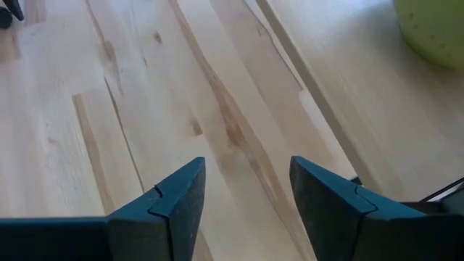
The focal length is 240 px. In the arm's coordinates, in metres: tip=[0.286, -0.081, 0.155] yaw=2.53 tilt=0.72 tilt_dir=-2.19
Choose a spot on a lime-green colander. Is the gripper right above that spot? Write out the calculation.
Lime-green colander: at (431, 18)
Spot straight below the gripper: (238, 198)
Error right in the picture ≈ 0.090 m
Error up in the picture ≈ 0.073 m
Picture right, in the arm's axes = (cos(yaw), sin(yaw)) = (cos(2.53), sin(2.53)) = (-0.819, 0.574)
Picture up, in the arm's axes = (-sin(yaw), cos(yaw)) = (-0.574, -0.819)
Move = error right * picture right + error up * picture up = 0.090 * (-0.819, 0.574) + 0.073 * (-0.574, -0.819) = (-0.116, -0.008) m
Target = tip + move = (0.286, -0.081) + (-0.116, -0.008) = (0.170, -0.089) m
Distance to move = sqrt((-0.116)^2 + (-0.008)^2) = 0.116 m
Lined up (within 0.02 m)? 0.116 >= 0.02, so no
